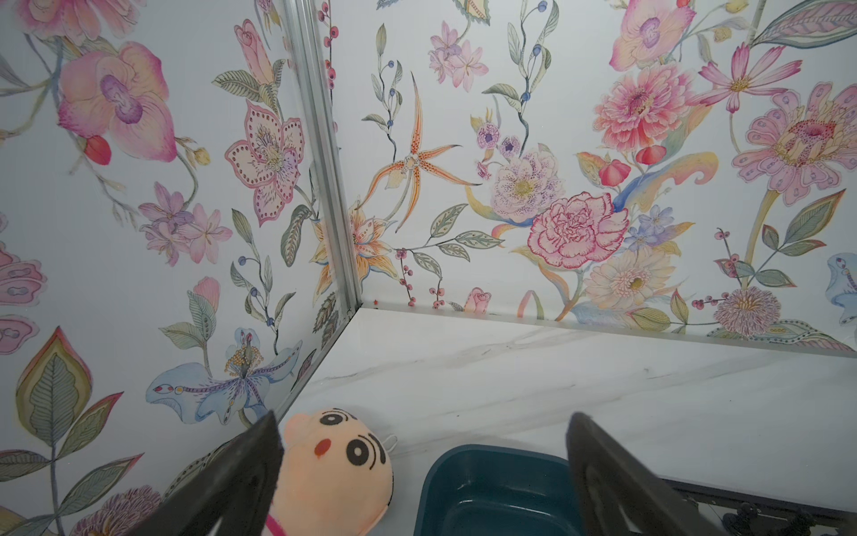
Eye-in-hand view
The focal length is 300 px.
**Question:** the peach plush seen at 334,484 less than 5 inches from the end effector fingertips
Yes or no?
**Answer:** no

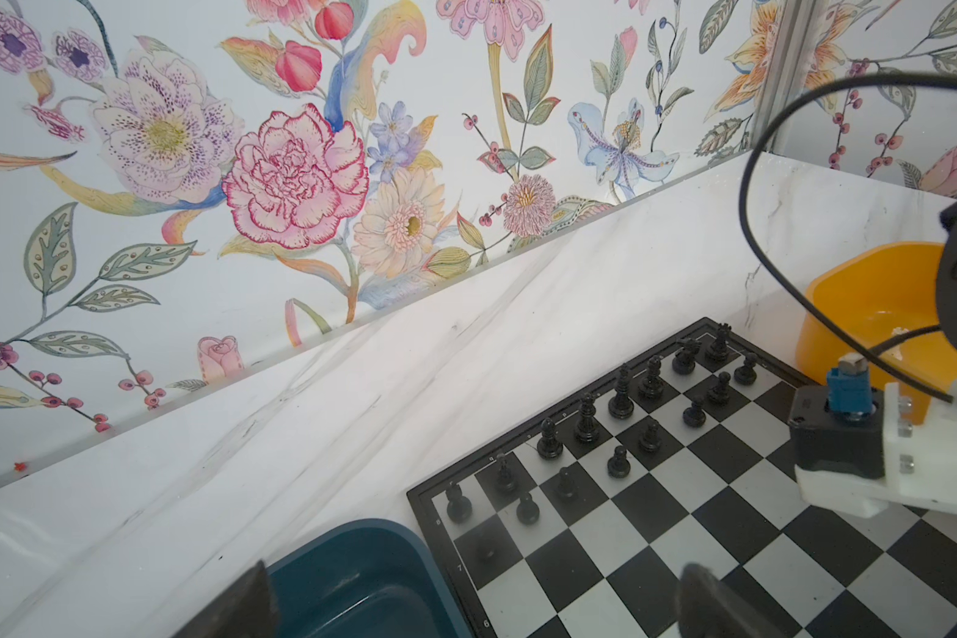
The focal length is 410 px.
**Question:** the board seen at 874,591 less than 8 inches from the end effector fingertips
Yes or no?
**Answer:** no

